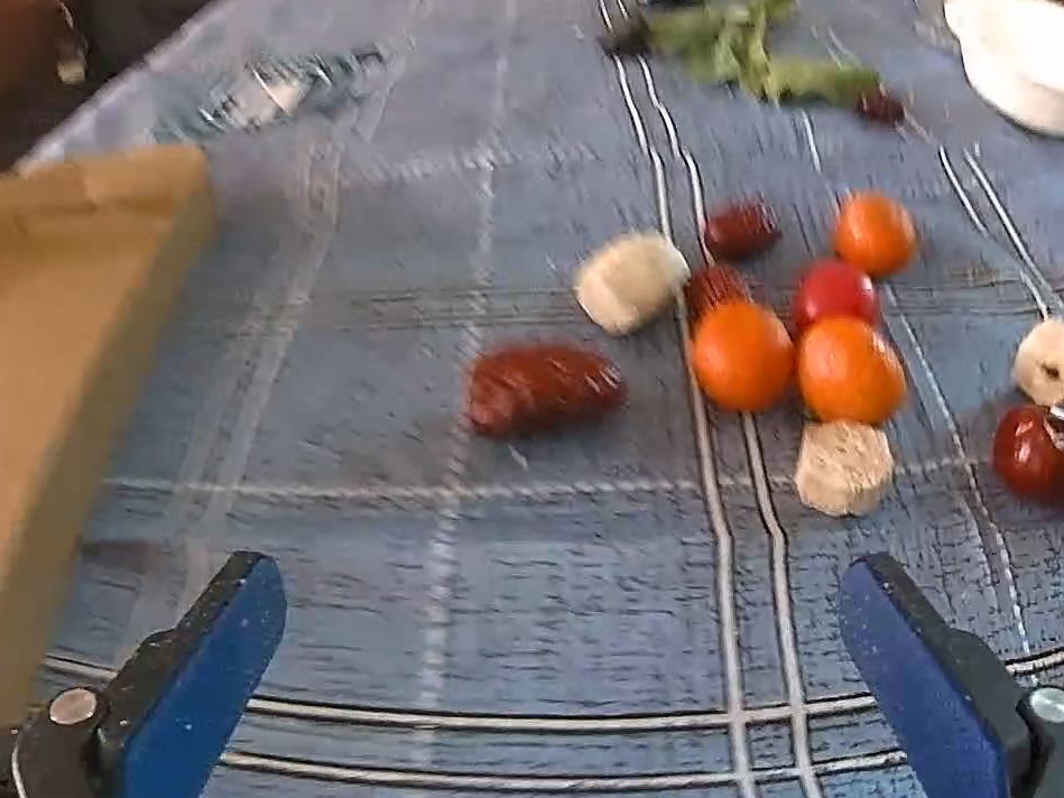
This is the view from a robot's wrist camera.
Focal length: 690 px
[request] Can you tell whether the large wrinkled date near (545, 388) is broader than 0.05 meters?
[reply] no
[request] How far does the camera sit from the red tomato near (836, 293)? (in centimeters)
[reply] 21.3
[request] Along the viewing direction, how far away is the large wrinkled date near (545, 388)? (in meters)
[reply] 0.187
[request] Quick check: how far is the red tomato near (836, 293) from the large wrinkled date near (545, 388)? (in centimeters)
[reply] 10.3
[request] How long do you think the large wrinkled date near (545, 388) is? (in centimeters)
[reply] 4.3
